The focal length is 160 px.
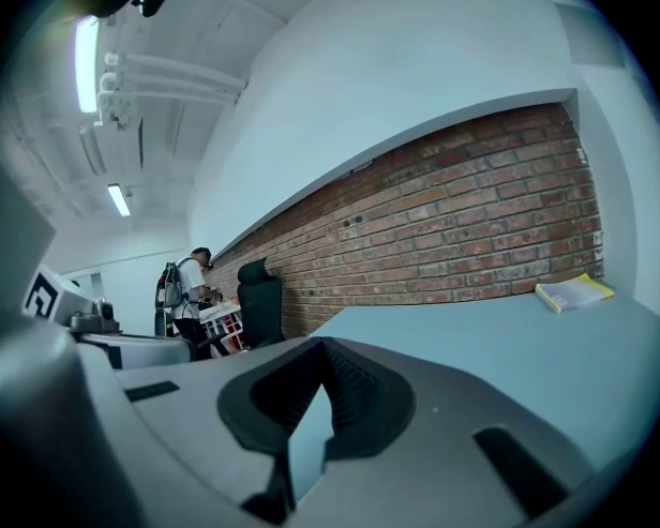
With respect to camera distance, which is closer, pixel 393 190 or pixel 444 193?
pixel 444 193

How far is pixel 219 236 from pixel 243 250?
438 millimetres

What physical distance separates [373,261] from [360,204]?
0.935ft

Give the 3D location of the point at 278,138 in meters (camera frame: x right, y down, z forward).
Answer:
(-0.310, -0.755, 0.800)

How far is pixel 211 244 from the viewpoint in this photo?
196.0 cm

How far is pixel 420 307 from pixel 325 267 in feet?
1.818

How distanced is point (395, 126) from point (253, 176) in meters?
0.990

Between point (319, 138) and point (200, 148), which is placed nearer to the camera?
point (319, 138)

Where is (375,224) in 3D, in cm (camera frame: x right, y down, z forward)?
(21.0, -18.2, 72.1)

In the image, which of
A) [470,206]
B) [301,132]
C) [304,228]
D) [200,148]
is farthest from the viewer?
[200,148]

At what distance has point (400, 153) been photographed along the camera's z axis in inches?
22.70

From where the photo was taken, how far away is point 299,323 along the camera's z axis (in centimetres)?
123.7

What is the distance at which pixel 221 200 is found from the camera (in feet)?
4.869

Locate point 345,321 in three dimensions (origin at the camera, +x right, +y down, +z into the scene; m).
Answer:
(0.071, 0.264, 0.716)

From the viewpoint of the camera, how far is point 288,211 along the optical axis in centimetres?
105.9

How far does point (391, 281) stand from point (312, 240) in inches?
20.49

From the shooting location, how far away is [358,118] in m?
0.513

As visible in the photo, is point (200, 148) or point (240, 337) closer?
point (240, 337)

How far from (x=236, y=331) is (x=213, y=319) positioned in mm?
276

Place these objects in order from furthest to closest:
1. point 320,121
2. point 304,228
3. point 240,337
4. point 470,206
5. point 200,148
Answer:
point 200,148
point 240,337
point 304,228
point 320,121
point 470,206

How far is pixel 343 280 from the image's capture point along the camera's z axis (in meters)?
0.894

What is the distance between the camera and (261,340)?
1.084 meters

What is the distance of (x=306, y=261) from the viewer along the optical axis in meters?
1.042
